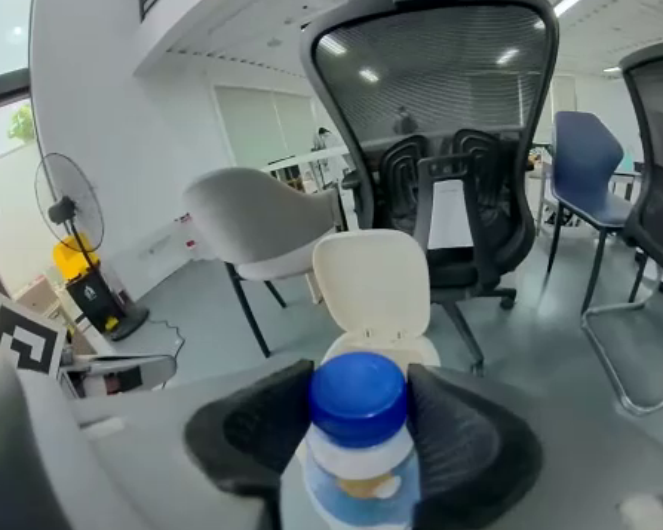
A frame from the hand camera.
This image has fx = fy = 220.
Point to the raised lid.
(x=373, y=284)
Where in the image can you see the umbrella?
Umbrella not found.
